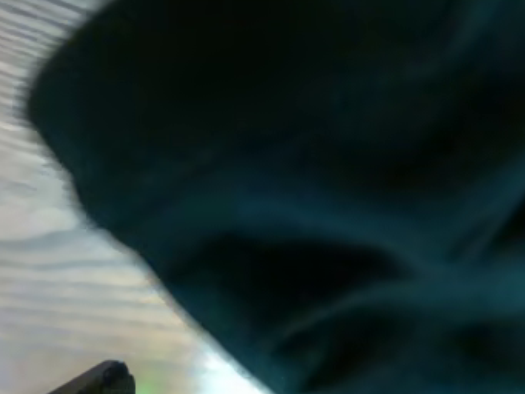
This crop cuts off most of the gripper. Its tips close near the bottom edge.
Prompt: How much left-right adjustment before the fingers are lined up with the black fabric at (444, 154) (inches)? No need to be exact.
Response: right: 1 in

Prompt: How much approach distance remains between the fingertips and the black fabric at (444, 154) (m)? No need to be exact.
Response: ~0.04 m

